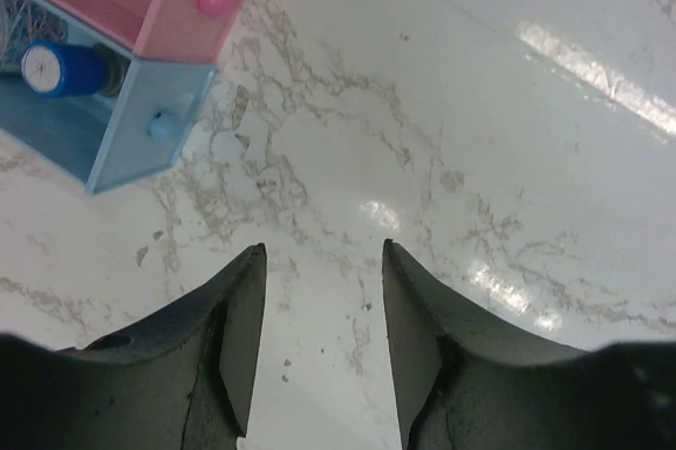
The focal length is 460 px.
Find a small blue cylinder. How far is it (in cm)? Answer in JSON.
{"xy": [84, 70], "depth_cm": 23.9}
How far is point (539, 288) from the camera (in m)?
0.27
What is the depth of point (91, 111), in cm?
30.1
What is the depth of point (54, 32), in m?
0.28
